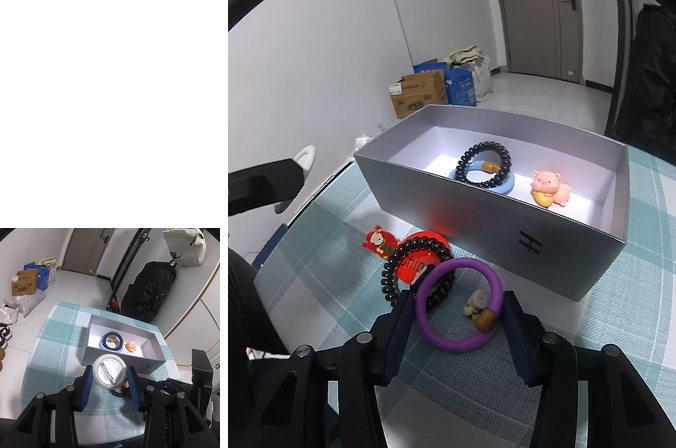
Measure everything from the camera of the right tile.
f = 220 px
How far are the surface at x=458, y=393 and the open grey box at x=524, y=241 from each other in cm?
I'd say 9.0 cm.

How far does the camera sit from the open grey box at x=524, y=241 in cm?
Estimated at 10.4 cm.

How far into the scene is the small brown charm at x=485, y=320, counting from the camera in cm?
The depth is 10.1 cm.

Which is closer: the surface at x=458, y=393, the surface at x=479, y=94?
The surface at x=458, y=393 sits closer.

